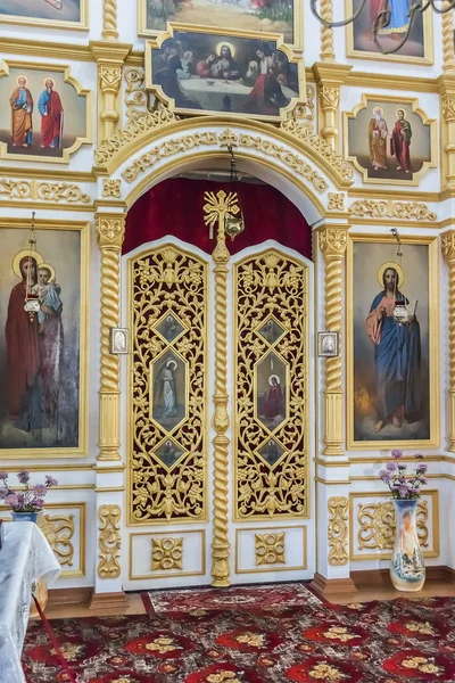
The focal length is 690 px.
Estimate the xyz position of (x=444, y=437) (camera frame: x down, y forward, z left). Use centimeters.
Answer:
(78, 561, -175)

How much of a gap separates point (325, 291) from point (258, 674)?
2799mm

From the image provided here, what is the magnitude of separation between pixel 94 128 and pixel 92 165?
1.02ft

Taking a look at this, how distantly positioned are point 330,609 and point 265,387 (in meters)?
1.69

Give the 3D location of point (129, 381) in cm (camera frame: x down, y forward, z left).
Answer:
(30, 521, 74)

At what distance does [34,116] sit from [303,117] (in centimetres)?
205

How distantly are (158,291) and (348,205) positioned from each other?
64.8 inches

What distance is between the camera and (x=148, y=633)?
4.25 meters

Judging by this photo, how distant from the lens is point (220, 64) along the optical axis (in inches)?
204

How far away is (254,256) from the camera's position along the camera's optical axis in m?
5.49

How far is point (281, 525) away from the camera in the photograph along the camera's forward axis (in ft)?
17.7

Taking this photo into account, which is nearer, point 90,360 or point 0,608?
point 0,608

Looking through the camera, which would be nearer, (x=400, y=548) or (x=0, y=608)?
(x=0, y=608)

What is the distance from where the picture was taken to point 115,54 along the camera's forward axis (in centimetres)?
508

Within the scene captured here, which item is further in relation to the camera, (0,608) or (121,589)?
(121,589)

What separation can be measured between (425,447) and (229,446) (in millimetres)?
1588

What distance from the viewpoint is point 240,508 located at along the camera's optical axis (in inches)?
211

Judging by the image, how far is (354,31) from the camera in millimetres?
5570

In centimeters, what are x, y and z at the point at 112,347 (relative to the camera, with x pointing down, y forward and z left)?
(4, 490, 82)

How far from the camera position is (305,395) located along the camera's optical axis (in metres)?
5.51

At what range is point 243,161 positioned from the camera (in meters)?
5.19
